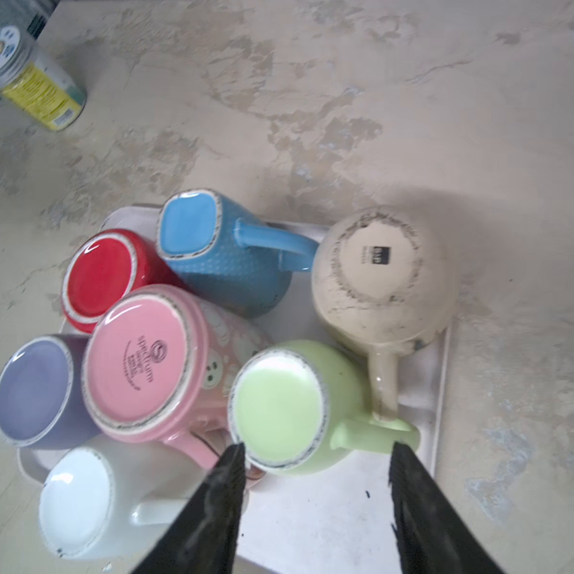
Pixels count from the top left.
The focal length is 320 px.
If a left-to-right scan line sweeps across the photo, does it pass the gripper before or after the pink ghost-printed mug near (168, 347)?
A. after
B. before
-> A
Moving the green mug near (299, 407) only sideways to close the gap with the white mug near (117, 491), does it go left or right?
A. left
B. right
-> A
If the image gets a direction arrow showing which way the gripper must move to reach the pink ghost-printed mug near (168, 347), does it point left or right?
A. right
B. left
-> B
If this photo were mirrored horizontally, which would appear on the right, the green mug near (299, 407) or the white mug near (117, 491)?
A. the green mug
B. the white mug
-> B
